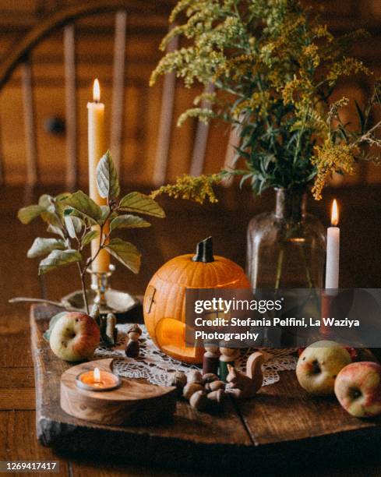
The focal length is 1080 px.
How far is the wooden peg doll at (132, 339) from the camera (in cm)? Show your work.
Endpoints: (135, 324), (131, 357)
Real span ≈ 4.1 cm
Span in the image = sqrt((135 - 131)^2 + (357 - 324)^2) = 33 px
Depth = focal length * real span / span in the image = 1080 * 4.1 / 33 = 134.2 cm
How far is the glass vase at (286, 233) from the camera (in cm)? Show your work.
Endpoints: (282, 188), (282, 289)
Real span ≈ 12.8 cm
Span in the image = 289 - 188 = 101 px
Depth = focal length * real span / span in the image = 1080 * 12.8 / 101 = 136.9 cm
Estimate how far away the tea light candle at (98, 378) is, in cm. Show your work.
Endpoints: (76, 379), (120, 379)
Real span ≈ 4.6 cm
Span in the image = 120 - 76 = 44 px
Depth = focal length * real span / span in the image = 1080 * 4.6 / 44 = 112.9 cm
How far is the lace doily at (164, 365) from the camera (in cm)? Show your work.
Endpoints: (97, 350), (279, 380)
Real span ≈ 21.8 cm
Span in the image = sqrt((279 - 97)^2 + (380 - 350)^2) = 184 px
Depth = focal length * real span / span in the image = 1080 * 21.8 / 184 = 128.0 cm
